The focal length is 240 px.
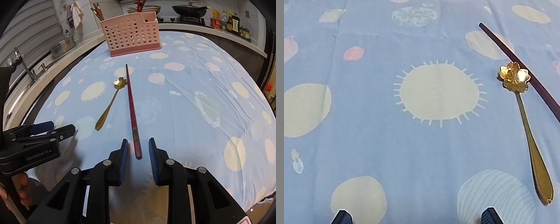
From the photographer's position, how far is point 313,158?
145 mm

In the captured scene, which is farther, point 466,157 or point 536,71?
point 536,71

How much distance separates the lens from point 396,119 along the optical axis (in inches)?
6.53

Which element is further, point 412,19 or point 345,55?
point 412,19

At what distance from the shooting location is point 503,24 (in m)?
0.257

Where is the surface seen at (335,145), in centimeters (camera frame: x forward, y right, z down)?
(15.2, -5.7, 2.1)

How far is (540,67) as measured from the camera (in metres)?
0.210

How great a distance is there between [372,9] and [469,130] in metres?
0.200

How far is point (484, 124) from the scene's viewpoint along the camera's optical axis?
16.4cm

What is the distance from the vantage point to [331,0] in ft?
0.975

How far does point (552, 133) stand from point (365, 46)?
0.179 meters

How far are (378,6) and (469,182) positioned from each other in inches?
9.36

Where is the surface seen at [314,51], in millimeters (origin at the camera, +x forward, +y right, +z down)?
(219, -106, -63)

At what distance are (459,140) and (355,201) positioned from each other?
76mm

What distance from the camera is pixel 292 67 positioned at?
0.675ft

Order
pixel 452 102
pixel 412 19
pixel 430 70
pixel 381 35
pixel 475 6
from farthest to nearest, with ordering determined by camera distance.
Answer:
pixel 475 6, pixel 412 19, pixel 381 35, pixel 430 70, pixel 452 102

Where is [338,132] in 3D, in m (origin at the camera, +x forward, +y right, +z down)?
(0.159, -0.057, 0.013)

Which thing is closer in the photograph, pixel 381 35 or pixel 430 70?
pixel 430 70

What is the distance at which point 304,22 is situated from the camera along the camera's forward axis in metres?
0.259

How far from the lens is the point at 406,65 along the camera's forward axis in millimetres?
202

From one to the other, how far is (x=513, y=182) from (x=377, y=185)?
0.270ft

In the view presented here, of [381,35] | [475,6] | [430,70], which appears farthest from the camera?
[475,6]

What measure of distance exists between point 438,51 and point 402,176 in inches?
4.87
